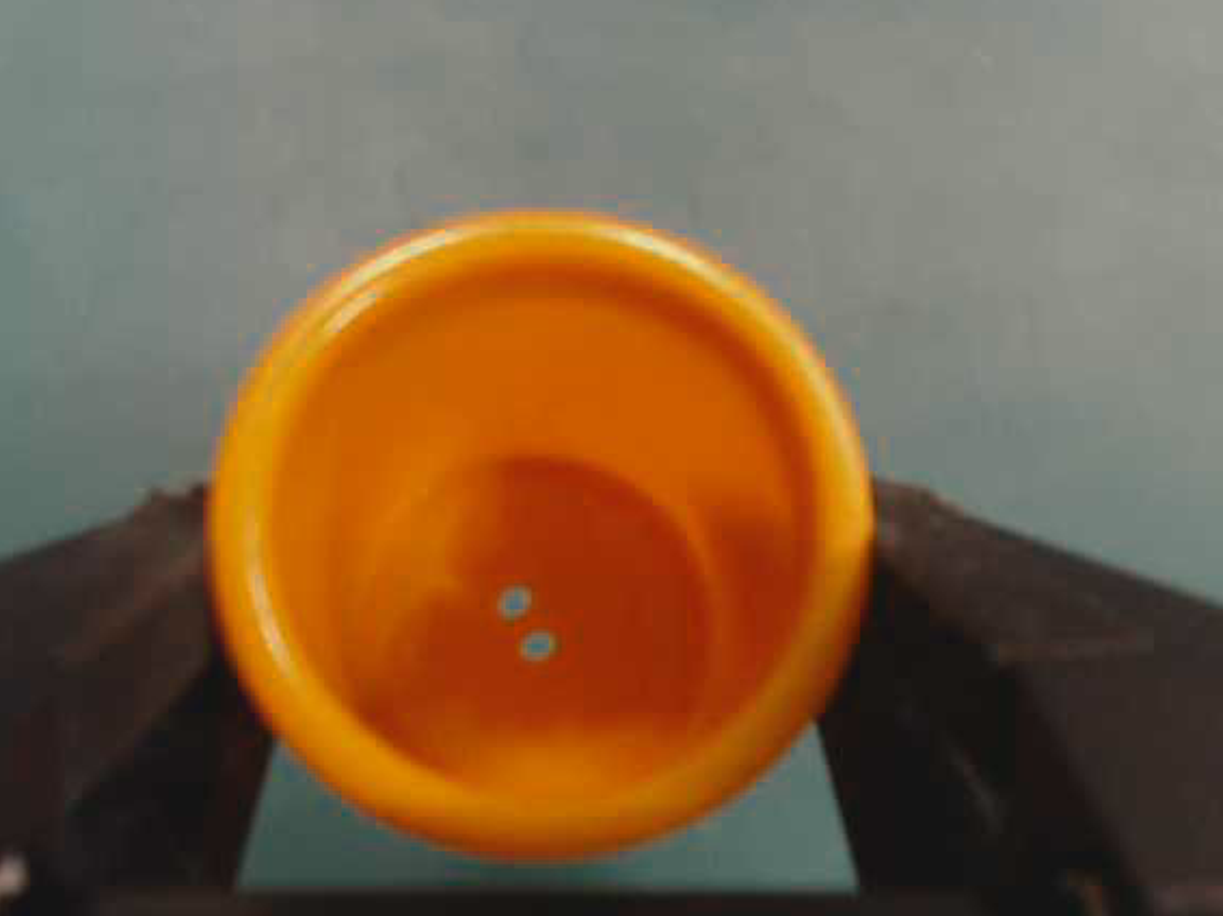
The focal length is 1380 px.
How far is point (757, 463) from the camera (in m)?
0.132
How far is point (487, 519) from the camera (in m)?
0.156
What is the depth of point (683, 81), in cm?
25.0
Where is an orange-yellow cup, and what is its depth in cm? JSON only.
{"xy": [539, 534], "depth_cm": 15.6}
